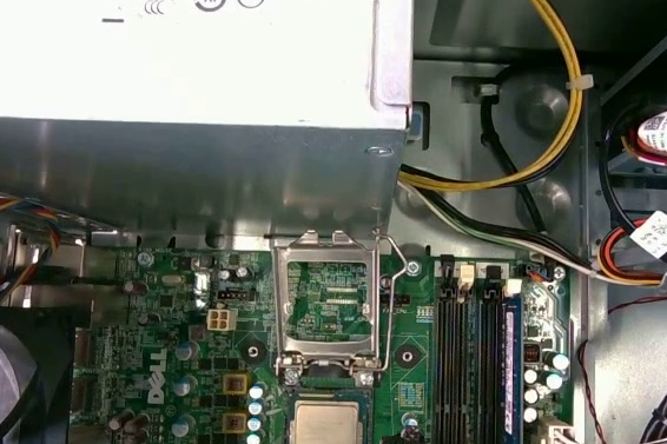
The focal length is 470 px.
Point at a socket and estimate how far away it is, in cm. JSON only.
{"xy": [286, 421], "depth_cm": 22.2}
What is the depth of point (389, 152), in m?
0.108
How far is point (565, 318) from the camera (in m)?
0.232
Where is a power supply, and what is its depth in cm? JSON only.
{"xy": [199, 79], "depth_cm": 9.3}
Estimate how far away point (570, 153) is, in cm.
24.9
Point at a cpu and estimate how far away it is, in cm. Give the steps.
Position in the image: (325, 436)
Edges: (292, 436), (360, 436)
Span in pixels = 360 - 292 = 68 px
True span ~ 3.2 cm
Depth = focal length * true span / span in pixels = 470 * 3.2 / 68 = 22.1 cm
